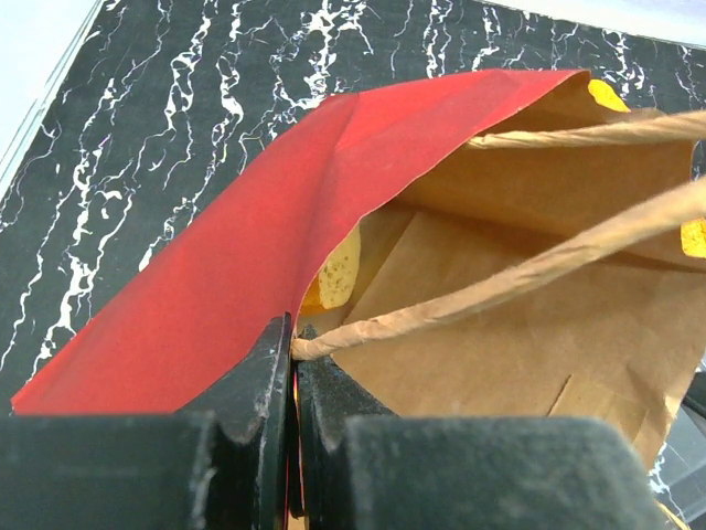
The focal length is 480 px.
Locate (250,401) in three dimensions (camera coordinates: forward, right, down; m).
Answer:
(0.082, -0.018, 0.024)

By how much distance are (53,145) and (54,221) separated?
83mm

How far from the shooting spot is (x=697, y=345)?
0.830ft

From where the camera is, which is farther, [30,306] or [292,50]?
[292,50]

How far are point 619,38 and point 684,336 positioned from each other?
491mm

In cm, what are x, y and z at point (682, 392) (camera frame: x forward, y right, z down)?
(25.2, 16.2, 6.3)

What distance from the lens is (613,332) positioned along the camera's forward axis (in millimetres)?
257

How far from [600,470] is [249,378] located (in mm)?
72

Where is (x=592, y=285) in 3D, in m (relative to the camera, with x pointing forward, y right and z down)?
(0.261, 0.124, 0.011)

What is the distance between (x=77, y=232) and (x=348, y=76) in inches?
12.52

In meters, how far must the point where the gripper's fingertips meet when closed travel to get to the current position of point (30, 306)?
0.339

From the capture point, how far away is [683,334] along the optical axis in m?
0.254

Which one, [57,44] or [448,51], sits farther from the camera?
[448,51]

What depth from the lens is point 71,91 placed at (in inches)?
17.88

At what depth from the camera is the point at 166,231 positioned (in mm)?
418

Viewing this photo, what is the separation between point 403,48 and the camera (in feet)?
1.790

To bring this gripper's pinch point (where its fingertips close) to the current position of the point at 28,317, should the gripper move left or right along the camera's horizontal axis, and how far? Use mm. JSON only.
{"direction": "left", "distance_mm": 253}

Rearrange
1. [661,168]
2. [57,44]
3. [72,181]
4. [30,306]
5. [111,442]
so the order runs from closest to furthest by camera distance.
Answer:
[111,442] < [661,168] < [30,306] < [72,181] < [57,44]

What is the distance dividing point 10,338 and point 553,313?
0.399 m

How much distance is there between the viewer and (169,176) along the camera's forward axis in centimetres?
43.8

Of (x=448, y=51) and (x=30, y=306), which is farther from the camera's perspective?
(x=448, y=51)

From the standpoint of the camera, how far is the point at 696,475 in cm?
41.9

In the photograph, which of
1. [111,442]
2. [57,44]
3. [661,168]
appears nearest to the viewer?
[111,442]

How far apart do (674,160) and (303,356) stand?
168 mm

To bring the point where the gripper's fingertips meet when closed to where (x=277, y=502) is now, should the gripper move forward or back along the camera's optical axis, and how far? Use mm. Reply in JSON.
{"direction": "back", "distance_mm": 75}

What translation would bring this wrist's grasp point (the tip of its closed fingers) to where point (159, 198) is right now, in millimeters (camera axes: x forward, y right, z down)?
(281, -162, -83)

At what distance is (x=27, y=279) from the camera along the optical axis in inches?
14.96
